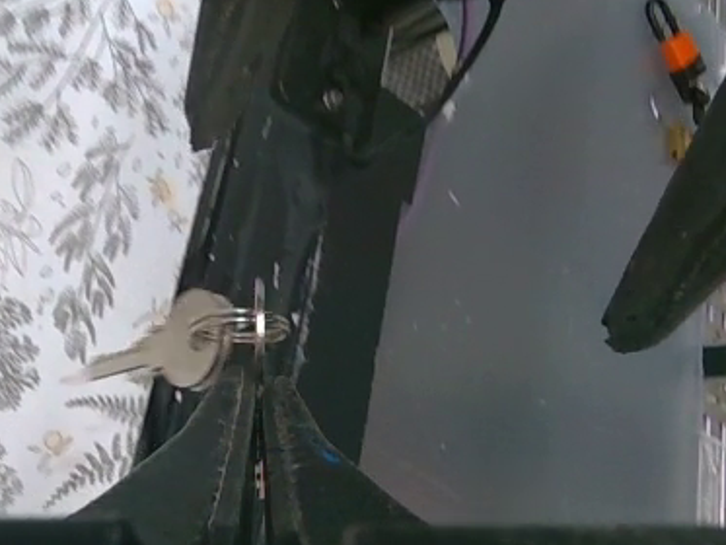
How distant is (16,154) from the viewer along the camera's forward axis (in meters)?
0.314

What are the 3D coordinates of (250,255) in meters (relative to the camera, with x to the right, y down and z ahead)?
(-0.059, -0.008, 0.393)

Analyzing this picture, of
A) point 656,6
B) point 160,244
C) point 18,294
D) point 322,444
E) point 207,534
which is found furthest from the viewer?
point 656,6

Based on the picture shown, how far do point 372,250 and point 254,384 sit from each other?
323 millimetres

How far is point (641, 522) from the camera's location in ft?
1.990

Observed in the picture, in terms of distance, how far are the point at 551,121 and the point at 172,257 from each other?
35.9 centimetres

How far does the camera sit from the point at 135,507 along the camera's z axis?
0.078 meters

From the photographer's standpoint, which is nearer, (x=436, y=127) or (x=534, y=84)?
(x=436, y=127)

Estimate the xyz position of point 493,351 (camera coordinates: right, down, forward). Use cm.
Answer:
(8.4, 5.2, 51.6)

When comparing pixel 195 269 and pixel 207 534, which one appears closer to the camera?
pixel 207 534

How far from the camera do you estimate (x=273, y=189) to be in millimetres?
411

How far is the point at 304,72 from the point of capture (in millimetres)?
433

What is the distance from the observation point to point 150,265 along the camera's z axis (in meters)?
0.350

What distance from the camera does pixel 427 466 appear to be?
17.93 inches

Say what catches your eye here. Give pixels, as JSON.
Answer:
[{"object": "key", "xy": [168, 353]}]

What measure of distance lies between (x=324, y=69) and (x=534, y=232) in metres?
0.211

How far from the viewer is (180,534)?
71 millimetres

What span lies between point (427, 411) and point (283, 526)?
396 mm
